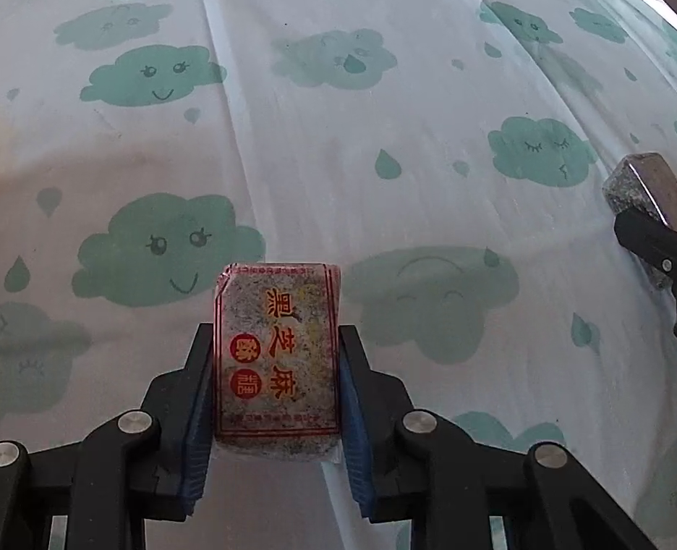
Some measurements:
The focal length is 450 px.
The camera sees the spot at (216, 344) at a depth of 9.9 centimetres.
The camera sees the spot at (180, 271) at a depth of 14.3 centimetres.
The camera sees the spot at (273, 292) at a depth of 10.5 centimetres.
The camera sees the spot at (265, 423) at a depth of 9.5 centimetres.
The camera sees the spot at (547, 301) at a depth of 16.4 centimetres.
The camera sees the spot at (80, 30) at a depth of 18.4 centimetres.
